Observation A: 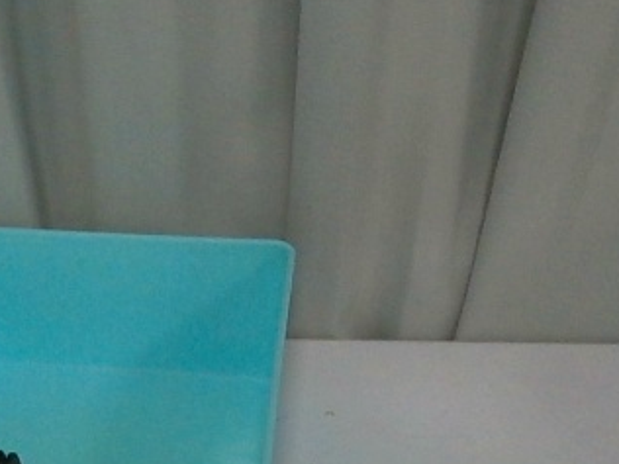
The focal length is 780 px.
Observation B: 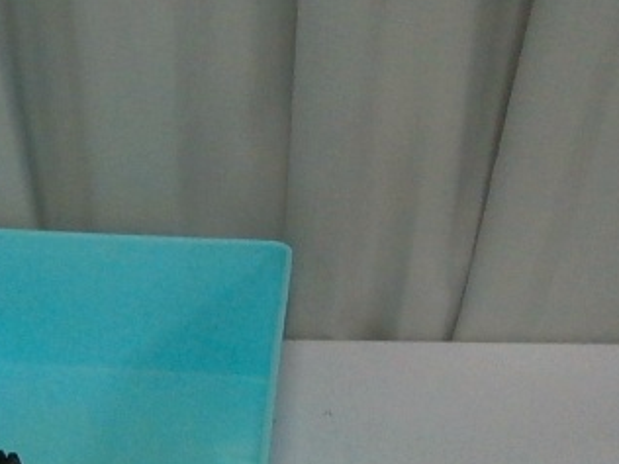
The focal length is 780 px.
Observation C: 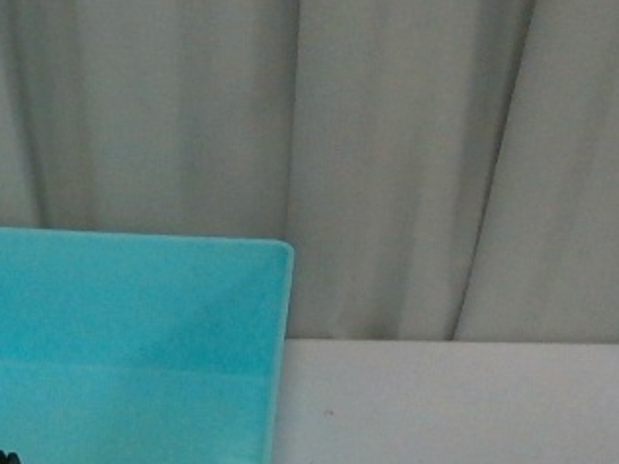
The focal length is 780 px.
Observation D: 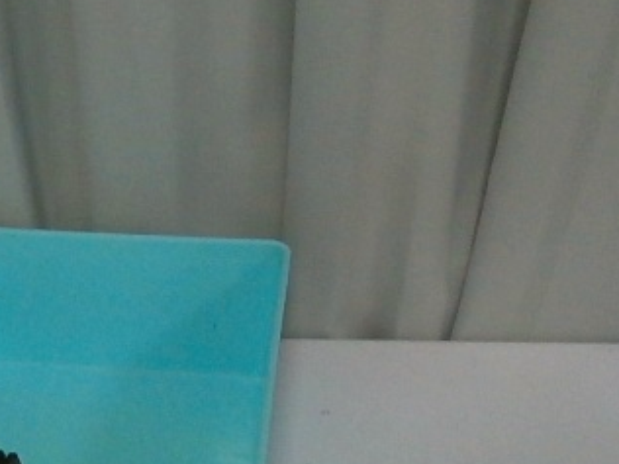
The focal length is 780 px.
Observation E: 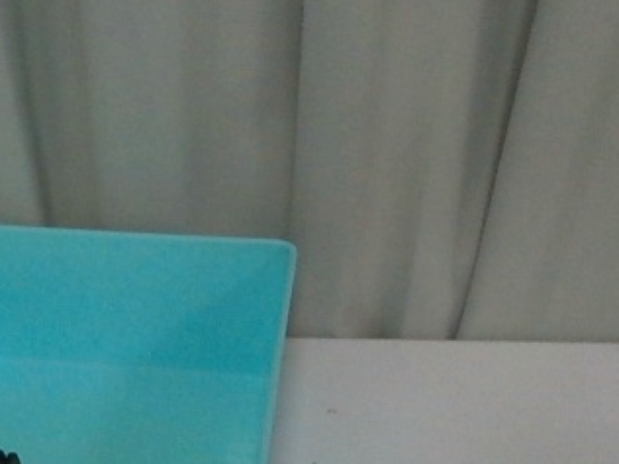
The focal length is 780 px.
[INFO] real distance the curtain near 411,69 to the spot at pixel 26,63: 231 millimeters
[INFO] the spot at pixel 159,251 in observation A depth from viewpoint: 489 millimeters
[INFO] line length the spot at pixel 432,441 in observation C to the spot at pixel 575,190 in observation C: 185 millimeters
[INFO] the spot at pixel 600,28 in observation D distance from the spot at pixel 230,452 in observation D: 324 millimeters
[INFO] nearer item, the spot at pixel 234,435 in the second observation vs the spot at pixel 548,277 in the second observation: the spot at pixel 234,435 in the second observation
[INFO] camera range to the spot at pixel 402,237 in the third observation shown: 541 millimeters
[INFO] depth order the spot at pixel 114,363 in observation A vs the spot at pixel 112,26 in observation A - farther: the spot at pixel 114,363 in observation A
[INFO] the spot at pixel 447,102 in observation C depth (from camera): 486 millimeters
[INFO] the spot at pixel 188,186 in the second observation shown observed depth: 510 millimeters
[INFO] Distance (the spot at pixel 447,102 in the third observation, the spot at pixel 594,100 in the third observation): 85 millimeters
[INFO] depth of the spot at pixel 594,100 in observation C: 480 millimeters
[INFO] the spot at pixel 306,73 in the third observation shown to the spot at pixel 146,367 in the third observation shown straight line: 226 millimeters
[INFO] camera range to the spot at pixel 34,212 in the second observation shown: 508 millimeters
